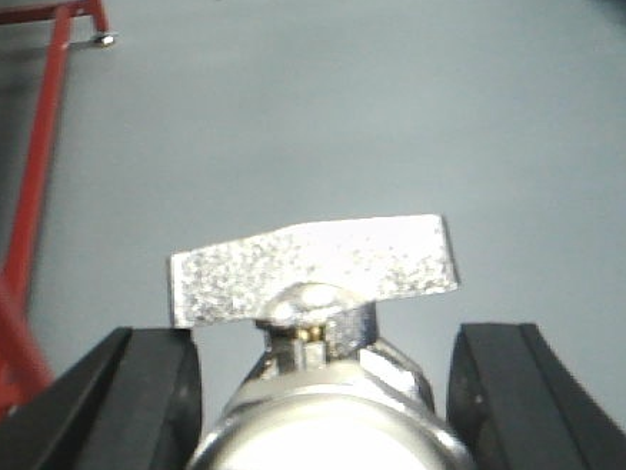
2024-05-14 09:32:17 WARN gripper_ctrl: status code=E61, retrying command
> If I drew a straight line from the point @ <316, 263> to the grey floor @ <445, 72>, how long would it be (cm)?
About 198 centimetres.
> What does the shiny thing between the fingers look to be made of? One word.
Metal
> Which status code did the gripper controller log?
E61
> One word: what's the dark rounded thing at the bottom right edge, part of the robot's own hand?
Finger
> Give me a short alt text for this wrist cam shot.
Shiny metal part between two black gripper fingers
